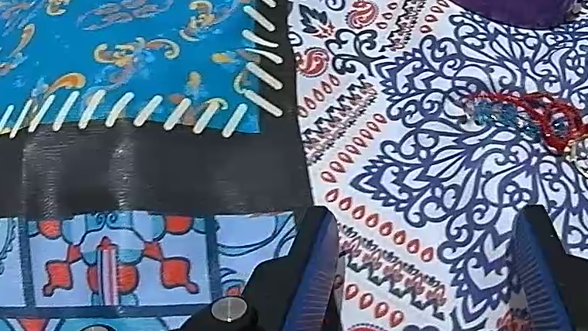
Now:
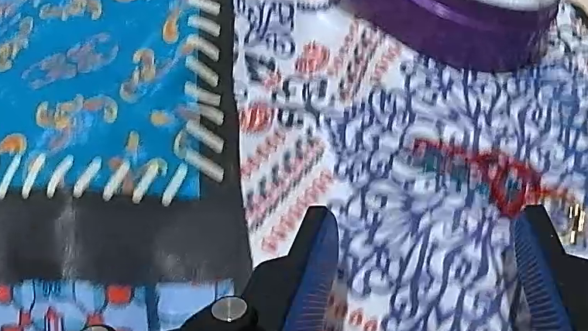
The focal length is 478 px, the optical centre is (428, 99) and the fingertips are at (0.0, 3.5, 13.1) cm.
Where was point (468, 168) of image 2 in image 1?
[516, 107]
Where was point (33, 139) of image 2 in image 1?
[92, 75]
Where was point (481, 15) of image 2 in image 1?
out of view
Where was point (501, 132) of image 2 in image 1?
[545, 76]
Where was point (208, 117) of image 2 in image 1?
[268, 58]
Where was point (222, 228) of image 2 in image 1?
[282, 162]
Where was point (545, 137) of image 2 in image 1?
[583, 83]
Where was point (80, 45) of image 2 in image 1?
out of view
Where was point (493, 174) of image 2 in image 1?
[539, 113]
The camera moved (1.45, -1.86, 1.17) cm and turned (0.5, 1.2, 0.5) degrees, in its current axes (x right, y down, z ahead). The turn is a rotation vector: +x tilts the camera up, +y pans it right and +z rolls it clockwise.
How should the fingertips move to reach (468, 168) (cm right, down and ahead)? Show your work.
In image 1: (516, 107)
Lens distortion: small
With the camera's turn undone = (516, 107) rotated by (-0.5, -1.2, -0.5) degrees = (506, 110)
Parallax in y = 110 − 168 = -58 px
Pixels from centre = 110 − 99 = 11 px
Depth = (focal length × move down − pixels from centre × move ahead) / parallax = (478 × (-1.86) − 11 × 1.17) / (-58) = (-889.08 − 12.87) / (-58) = -901.95 / (-58) = 15.6 cm
Right of the camera = (x − centre x) × depth / focal length = (468 − 428) × 15.6 / 478 = 1.3 cm
Down from the camera = (y − centre y) × depth / focal length = (168 − 99) × 15.6 / 478 = 2.3 cm
Offset = (right, down, depth) − fingertips = (1.3, 2.3, 15.6) − (0.0, 3.5, 13.1) = (1.3, -1.2, 2.5) cm
Would the fingertips close on that exact spot? no
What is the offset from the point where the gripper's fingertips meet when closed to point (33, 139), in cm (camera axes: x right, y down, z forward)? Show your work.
In image 1: (92, 75)
Lens distortion: too large to triangulate
Depth by eye ≈ 11.7 cm
Right of the camera ≈ -13.1 cm
Down from the camera ≈ 1.3 cm
Offset = (right, down, depth) − fingertips = (-13.1, 1.3, 11.7) − (0.0, 3.5, 13.1) = (-13.1, -2.2, -1.4) cm
Would the fingertips close on that exact spot? no
